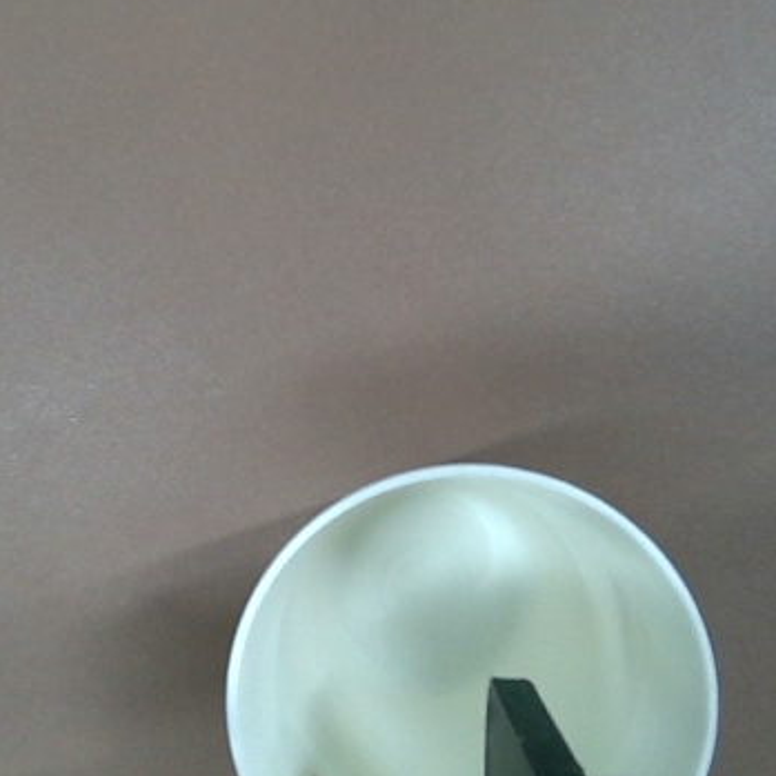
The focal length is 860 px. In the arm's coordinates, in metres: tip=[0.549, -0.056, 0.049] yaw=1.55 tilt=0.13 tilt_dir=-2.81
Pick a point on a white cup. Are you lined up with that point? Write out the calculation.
White cup: at (450, 579)
Spot straight below the gripper: (233, 726)
Error right in the picture ≈ 0.049 m
Error up in the picture ≈ 0.019 m
Picture right, in the arm's axes = (cos(yaw), sin(yaw)) = (cos(1.55), sin(1.55)) = (0.021, 1.000)
Picture up, in the arm's axes = (-sin(yaw), cos(yaw)) = (-1.000, 0.021)
Move = error right × picture right + error up × picture up = 0.049 × (0.021, 1.000) + 0.019 × (-1.000, 0.021) = (-0.018, 0.049) m
Target = tip + move = (0.549, -0.056) + (-0.018, 0.049) = (0.531, -0.007) m
Distance to move = √((-0.018)² + 0.049²) = 0.052 m
Lined up (within 0.02 m)? 0.052 ≥ 0.02, so no
